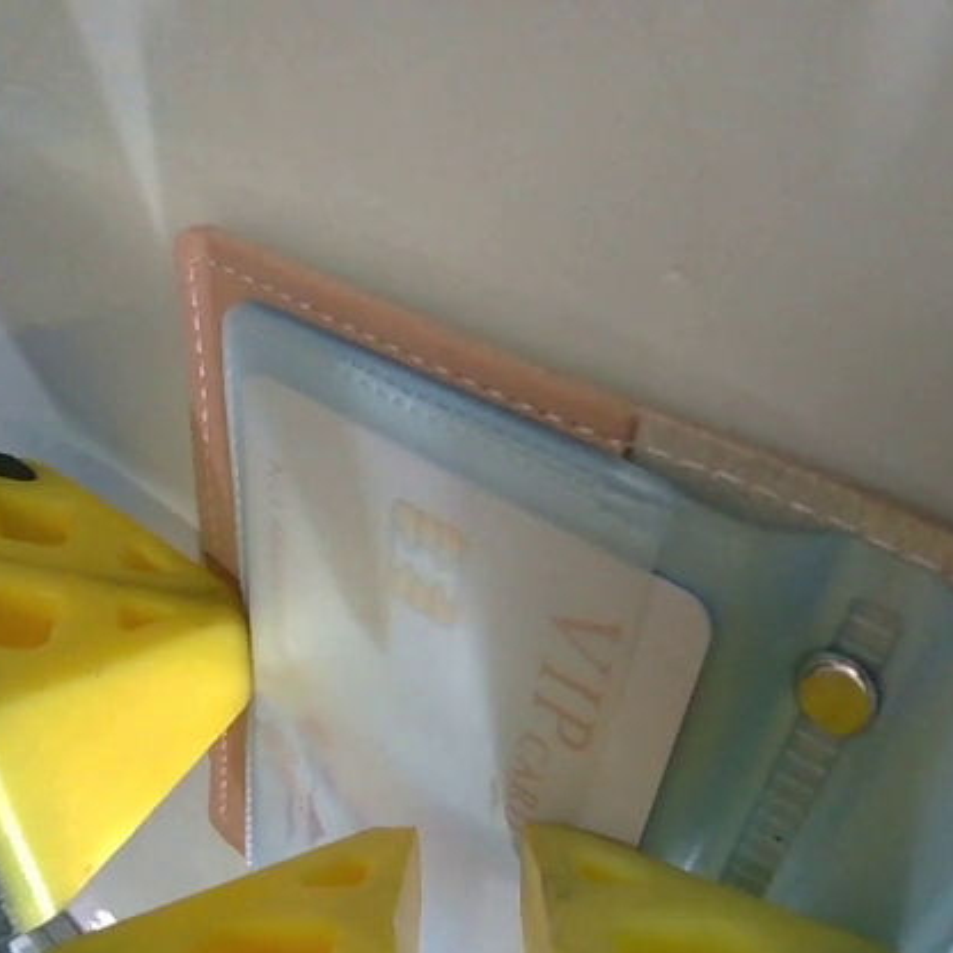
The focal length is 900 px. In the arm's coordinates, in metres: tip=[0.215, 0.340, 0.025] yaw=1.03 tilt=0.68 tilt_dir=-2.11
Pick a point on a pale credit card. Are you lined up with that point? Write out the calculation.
Pale credit card: pixel (512, 665)
Going straight down, the gripper lands at: (500, 846)
Offset right in the picture ≈ 0.000 m
Offset up in the picture ≈ 0.023 m
Picture right, in the arm's axes = (cos(yaw), sin(yaw)) = (cos(1.03), sin(1.03)) = (0.515, 0.857)
Picture up, in the arm's axes = (-sin(yaw), cos(yaw)) = (-0.857, 0.515)
Move = offset right × picture right + offset up × picture up = 0.000 × (0.515, 0.857) + 0.023 × (-0.857, 0.515) = (-0.020, 0.012) m
Target = tip + move = (0.215, 0.340) + (-0.020, 0.012) = (0.195, 0.352) m
Length of the move = √((-0.020)² + 0.012²) = 0.023 m
Lined up (within 0.02 m)? 0.023 ≥ 0.02, so no
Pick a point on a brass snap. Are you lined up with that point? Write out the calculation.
Brass snap: pixel (837, 690)
Going straight down, the gripper lands at: (500, 846)
Offset right in the picture ≈ 0.029 m
Offset up in the picture ≈ 0.033 m
Picture right, in the arm's axes = (cos(yaw), sin(yaw)) = (cos(1.03), sin(1.03)) = (0.515, 0.857)
Picture up, in the arm's axes = (-sin(yaw), cos(yaw)) = (-0.857, 0.515)
Move = offset right × picture right + offset up × picture up = 0.029 × (0.515, 0.857) + 0.033 × (-0.857, 0.515) = (-0.013, 0.042) m
Target = tip + move = (0.215, 0.340) + (-0.013, 0.042) = (0.202, 0.382) m
Length of the move = √((-0.013)² + 0.042²) = 0.044 m
Lined up (within 0.02 m)? 0.044 ≥ 0.02, so no
